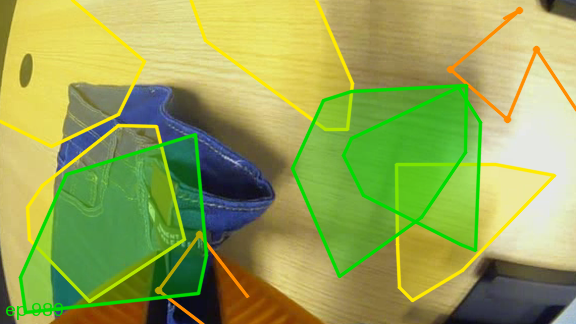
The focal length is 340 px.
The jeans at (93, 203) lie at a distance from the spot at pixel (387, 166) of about 9.4 inches.
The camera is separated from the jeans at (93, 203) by 9.8 inches.
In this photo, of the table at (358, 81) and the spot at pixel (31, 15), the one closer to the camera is the table at (358, 81).
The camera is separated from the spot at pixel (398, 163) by 6.3 inches.
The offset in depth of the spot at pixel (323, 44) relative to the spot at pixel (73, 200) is -3.9 inches.
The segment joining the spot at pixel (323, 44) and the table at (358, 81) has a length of 1.2 inches.
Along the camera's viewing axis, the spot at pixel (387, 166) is 6.4 inches out.
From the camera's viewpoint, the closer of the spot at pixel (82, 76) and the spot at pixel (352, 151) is the spot at pixel (352, 151).
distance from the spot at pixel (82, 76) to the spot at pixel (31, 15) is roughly 9.0 inches
